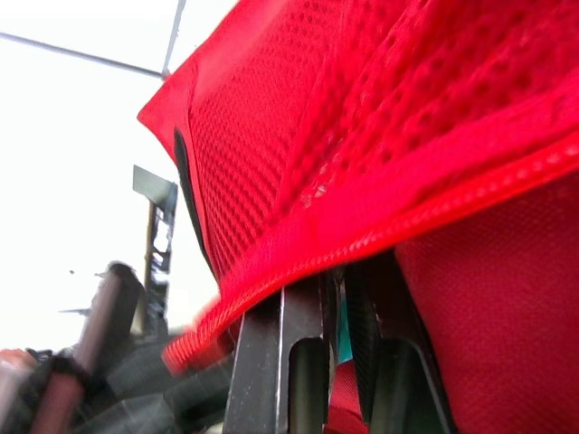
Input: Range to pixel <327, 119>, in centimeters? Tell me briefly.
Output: The estimated depth of pixel <327, 119> from the camera is 8.8 cm.
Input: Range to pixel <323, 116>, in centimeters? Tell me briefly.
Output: The estimated depth of pixel <323, 116> from the camera is 8.8 cm.
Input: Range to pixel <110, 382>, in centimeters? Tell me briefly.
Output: The estimated depth of pixel <110, 382> from the camera is 11.8 cm.
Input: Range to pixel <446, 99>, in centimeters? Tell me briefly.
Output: The estimated depth of pixel <446, 99> from the camera is 6.4 cm.
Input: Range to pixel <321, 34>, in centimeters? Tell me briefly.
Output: The estimated depth of pixel <321, 34> from the camera is 9.9 cm.
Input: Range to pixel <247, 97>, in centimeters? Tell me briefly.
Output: The estimated depth of pixel <247, 97> from the camera is 12.5 cm.
